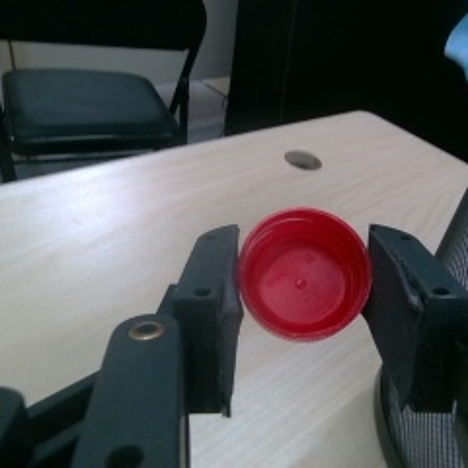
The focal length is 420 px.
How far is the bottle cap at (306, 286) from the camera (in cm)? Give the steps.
Actual span ≈ 3.1 cm
Opposite edges: (306, 209), (306, 340)
Apparent span = 340 - 209 = 131 px
Distance = focal length · actual span / apparent span = 420 · 3.1 / 131 = 9.9 cm
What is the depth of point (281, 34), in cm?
162.0
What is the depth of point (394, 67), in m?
1.580
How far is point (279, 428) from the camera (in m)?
0.258
